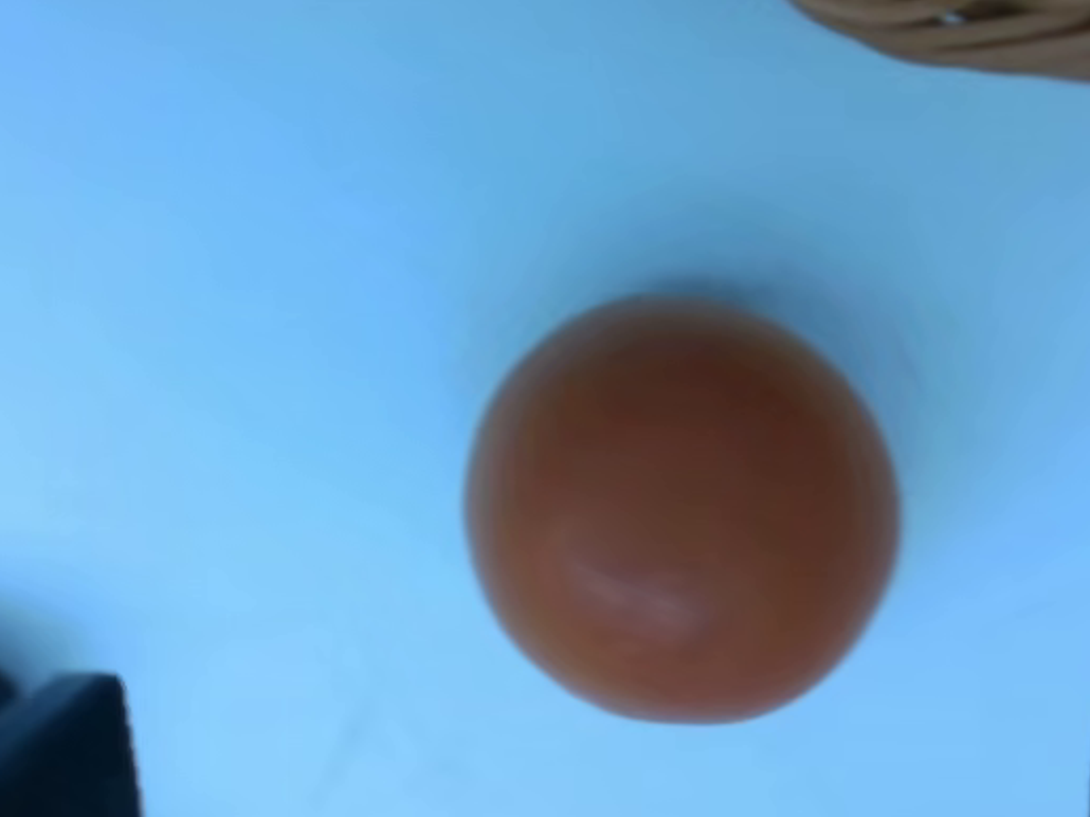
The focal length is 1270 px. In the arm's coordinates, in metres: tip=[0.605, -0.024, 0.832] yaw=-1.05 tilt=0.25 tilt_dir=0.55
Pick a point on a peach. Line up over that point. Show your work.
Peach: at (682, 504)
Where the gripper would land: (607, 564)
Error right in the picture ≈ 0.010 m
Error up in the picture ≈ 0.008 m
Picture right, in the arm's axes = (cos(yaw), sin(yaw)) = (cos(-1.05), sin(-1.05)) = (0.498, -0.867)
Picture up, in the arm's axes = (-sin(yaw), cos(yaw)) = (0.867, 0.498)
Move = error right × picture right + error up × picture up = 0.010 × (0.498, -0.867) + 0.008 × (0.867, 0.498) = (0.012, -0.005) m
Goal = tip + move = (0.605, -0.024) + (0.012, -0.005) = (0.617, -0.029) m
Distance to move = √(0.012² + (-0.005)²) = 0.013 m
Lined up before moving (within 0.02 m)? 0.013 < 0.02, so yes
